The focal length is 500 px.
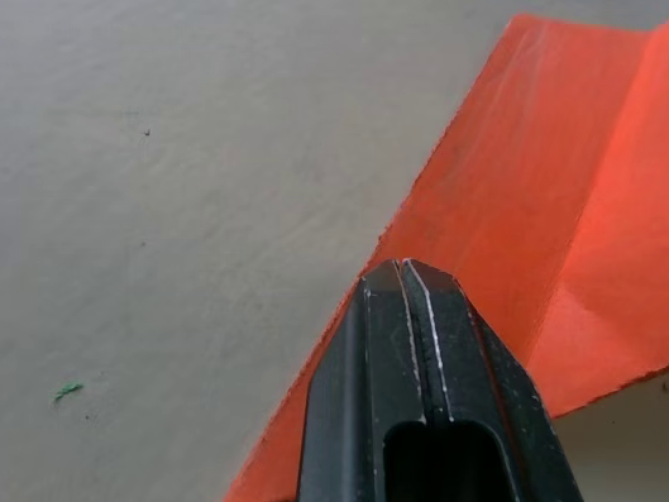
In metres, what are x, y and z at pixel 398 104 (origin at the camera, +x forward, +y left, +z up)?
(0.127, -0.017, 0.038)

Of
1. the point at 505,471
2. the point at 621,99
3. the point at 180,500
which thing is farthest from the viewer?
the point at 621,99

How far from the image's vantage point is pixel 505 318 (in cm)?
10.1

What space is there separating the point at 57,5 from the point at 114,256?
7.3 cm

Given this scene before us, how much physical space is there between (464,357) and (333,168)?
0.06 m

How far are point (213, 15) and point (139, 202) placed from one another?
0.06 meters

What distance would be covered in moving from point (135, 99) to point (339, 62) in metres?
0.05

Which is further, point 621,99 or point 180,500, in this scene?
point 621,99

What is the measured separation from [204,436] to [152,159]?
0.196 ft

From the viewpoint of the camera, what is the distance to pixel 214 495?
8.3cm

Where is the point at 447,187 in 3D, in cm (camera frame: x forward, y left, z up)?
(11.7, -2.7, 1.5)

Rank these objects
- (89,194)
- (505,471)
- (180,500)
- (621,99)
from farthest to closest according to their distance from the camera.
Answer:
(621,99) > (89,194) > (180,500) > (505,471)

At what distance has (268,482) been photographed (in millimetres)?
84

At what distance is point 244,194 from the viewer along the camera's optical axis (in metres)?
0.11

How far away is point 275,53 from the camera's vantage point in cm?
12.9

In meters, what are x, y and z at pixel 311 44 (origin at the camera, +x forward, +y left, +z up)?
(0.132, 0.006, 0.055)

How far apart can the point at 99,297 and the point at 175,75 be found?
0.06m

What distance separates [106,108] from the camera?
115mm

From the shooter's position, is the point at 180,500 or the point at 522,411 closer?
the point at 522,411

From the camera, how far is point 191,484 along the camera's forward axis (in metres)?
0.08

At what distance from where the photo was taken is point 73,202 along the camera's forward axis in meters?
0.10

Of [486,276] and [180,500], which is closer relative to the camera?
[180,500]

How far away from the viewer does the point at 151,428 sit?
0.285 feet
